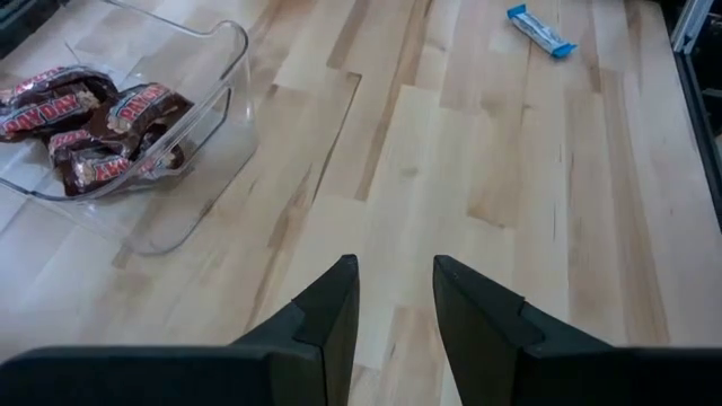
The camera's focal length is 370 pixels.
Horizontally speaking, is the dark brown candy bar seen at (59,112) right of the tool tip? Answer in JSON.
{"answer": false}
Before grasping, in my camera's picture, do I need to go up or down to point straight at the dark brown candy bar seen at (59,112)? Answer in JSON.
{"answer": "up"}
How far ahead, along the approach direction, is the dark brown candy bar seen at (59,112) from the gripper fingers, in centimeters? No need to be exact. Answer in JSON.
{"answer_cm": 22}
